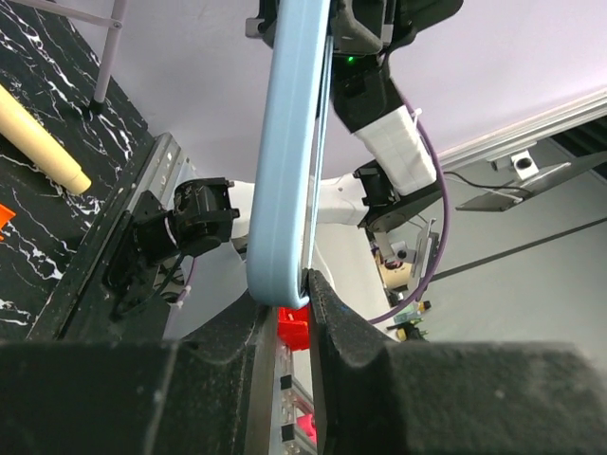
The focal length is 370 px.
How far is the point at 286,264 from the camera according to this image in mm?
87

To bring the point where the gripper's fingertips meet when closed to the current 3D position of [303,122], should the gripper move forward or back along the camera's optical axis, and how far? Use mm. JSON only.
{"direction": "back", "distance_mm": 62}

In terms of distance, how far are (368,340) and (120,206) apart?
51.6 centimetres

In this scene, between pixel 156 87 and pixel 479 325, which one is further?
pixel 479 325

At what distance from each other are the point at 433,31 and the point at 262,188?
68.0 centimetres

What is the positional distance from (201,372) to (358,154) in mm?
783

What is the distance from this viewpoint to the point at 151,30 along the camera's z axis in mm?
594

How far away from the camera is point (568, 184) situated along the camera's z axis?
3.091 m

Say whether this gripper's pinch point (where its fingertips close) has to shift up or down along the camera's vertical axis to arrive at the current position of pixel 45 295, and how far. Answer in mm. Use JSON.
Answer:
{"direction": "down", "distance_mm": 45}

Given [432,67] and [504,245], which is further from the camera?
[504,245]

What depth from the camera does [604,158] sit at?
0.638m

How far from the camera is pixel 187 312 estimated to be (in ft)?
1.894

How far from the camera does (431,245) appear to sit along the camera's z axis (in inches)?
29.59

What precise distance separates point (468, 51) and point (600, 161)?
302mm

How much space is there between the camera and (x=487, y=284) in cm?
274.5

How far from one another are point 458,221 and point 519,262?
2.013ft

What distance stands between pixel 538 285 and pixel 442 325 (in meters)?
0.731

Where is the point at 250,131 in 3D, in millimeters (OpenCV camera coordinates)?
(-90, -197, 736)

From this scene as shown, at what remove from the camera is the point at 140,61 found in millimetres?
624

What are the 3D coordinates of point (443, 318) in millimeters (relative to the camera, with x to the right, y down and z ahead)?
(1064, 634, 2680)

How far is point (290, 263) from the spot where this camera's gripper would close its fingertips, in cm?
6.4

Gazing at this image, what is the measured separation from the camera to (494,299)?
2.648 meters

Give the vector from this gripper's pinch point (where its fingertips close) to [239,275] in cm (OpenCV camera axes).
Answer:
(-12.4, 8.1, 67.1)

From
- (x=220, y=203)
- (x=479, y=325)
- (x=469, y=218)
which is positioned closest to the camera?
(x=220, y=203)

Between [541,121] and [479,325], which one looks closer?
[541,121]

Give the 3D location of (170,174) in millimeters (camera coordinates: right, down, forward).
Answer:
(-233, -103, 684)

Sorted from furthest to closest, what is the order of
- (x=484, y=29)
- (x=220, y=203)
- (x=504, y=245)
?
(x=504, y=245)
(x=484, y=29)
(x=220, y=203)
